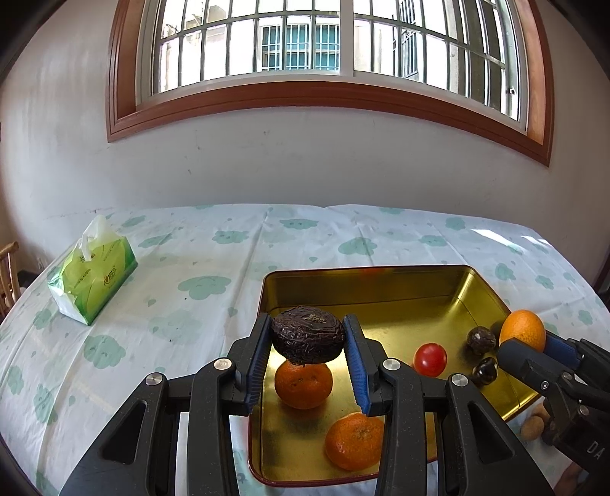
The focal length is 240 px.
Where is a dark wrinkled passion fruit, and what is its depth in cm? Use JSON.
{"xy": [308, 334], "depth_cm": 10.2}
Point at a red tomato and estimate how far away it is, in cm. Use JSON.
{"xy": [431, 357], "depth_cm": 16.0}
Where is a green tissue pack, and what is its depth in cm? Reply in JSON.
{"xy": [109, 262], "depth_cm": 23.1}
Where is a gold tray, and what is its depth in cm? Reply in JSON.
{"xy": [403, 307], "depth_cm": 24.1}
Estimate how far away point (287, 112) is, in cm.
48.9
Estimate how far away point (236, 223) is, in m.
0.41
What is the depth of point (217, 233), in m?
0.38
